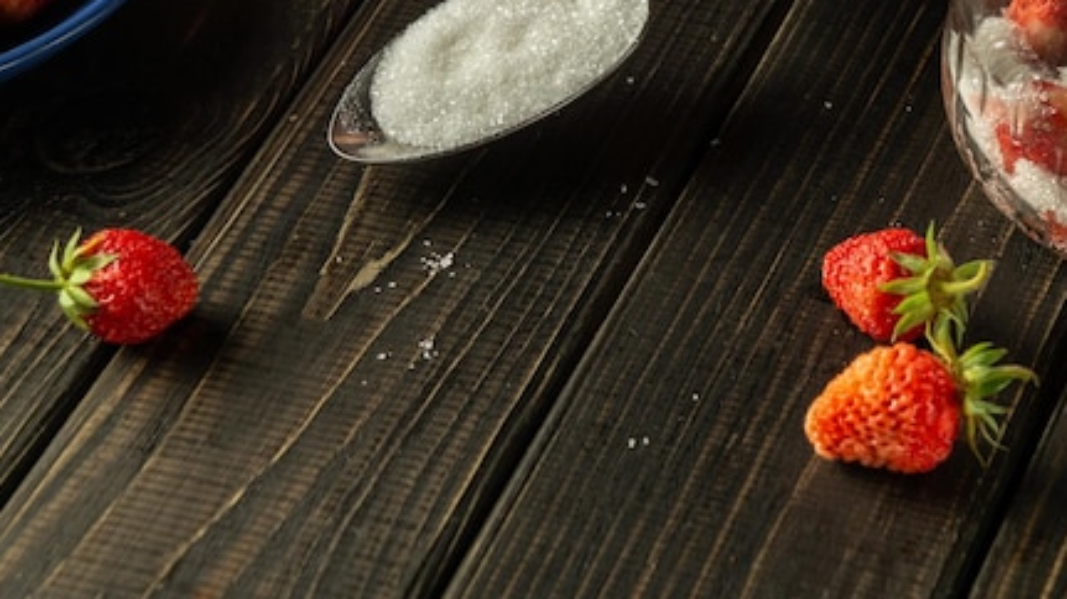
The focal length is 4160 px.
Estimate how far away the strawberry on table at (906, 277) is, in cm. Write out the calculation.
Opposite edges: (819, 274), (992, 274)
Actual span: about 3.2 cm
Span in pixels = 992 - 819 = 173 px
Depth = focal length * actual span / span in pixels = 4160 * 3.2 / 173 = 76.9 cm
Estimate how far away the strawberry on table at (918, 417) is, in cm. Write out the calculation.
Opposite edges: (805, 411), (1007, 411)
Actual span: about 3.6 cm
Span in pixels = 1007 - 805 = 202 px
Depth = focal length * actual span / span in pixels = 4160 * 3.6 / 202 = 74.1 cm
